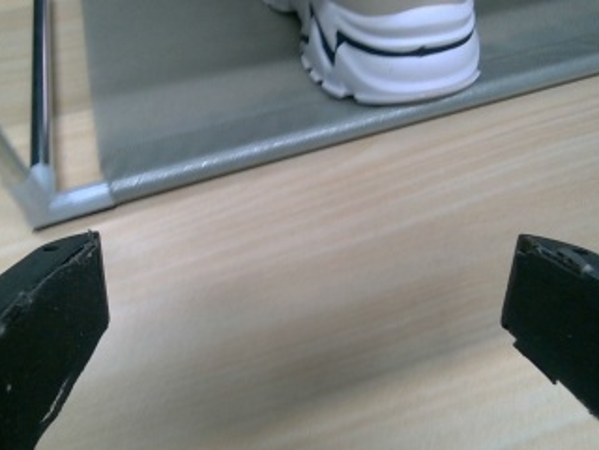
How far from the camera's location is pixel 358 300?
6.07 inches

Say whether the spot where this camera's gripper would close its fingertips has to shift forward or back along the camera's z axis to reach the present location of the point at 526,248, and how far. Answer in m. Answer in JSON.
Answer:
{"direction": "back", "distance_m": 0.028}

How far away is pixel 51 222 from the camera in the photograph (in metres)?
0.164

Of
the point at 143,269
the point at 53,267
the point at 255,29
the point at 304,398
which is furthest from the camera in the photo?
the point at 255,29

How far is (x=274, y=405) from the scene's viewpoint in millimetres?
133

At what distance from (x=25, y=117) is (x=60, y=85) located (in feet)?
0.089

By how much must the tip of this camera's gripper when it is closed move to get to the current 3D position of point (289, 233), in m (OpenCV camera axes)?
(-0.005, -0.004, 0.055)

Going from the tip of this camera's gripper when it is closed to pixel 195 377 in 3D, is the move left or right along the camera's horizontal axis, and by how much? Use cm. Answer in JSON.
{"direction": "left", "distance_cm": 3.6}

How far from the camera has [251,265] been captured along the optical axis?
0.161 metres

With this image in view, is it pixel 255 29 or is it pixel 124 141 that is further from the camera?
pixel 255 29

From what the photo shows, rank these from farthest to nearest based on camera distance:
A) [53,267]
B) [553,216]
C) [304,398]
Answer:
[553,216], [304,398], [53,267]

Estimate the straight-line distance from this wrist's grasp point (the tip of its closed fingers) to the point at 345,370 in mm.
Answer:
52

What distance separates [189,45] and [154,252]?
13.6 centimetres

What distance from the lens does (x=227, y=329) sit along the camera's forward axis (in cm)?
14.6

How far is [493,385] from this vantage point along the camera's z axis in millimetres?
140

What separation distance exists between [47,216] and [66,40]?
138 mm

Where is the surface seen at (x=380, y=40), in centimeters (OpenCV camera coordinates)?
(3.6, -8.1, 18.2)

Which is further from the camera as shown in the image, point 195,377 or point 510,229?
point 510,229

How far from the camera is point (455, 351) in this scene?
145mm

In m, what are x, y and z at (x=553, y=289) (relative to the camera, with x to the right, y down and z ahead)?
(0.048, 0.012, 0.080)

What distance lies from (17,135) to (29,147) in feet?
0.039

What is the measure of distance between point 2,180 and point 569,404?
21.2cm

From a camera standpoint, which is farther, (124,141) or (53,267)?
(124,141)

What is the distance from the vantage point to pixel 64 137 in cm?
19.5

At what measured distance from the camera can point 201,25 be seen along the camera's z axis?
24.4 centimetres

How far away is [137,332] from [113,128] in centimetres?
10.7

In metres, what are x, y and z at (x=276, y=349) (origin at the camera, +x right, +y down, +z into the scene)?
(-0.008, 0.044, 0.143)
